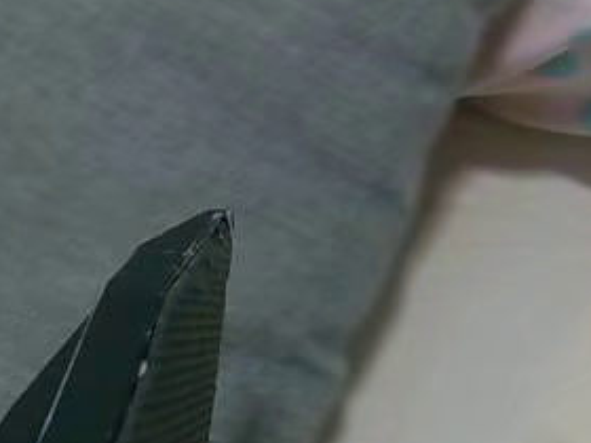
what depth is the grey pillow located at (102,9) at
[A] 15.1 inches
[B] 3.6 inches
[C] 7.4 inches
[C]
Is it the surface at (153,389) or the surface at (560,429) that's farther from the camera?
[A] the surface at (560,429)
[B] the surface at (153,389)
[A]
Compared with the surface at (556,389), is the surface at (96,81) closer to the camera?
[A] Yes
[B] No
[A]
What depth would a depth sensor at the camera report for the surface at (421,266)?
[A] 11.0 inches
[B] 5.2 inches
[A]
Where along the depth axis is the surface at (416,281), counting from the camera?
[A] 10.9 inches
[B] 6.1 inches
[A]
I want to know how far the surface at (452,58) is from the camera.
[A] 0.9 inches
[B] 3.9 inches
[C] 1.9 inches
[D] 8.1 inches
[D]
